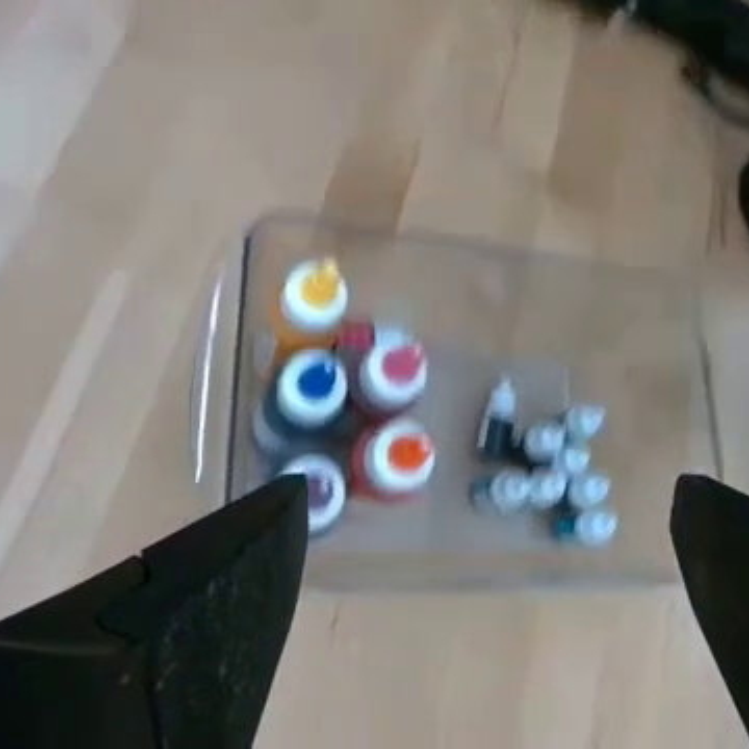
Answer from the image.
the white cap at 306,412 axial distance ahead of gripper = 7 in
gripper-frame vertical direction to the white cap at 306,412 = down
